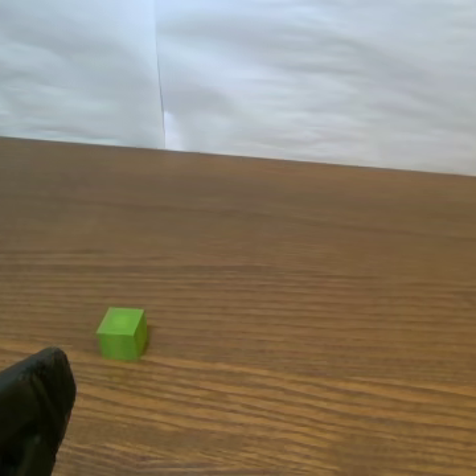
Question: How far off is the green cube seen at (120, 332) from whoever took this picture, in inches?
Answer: About 12.0 in

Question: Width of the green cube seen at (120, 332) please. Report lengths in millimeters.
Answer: About 35 mm

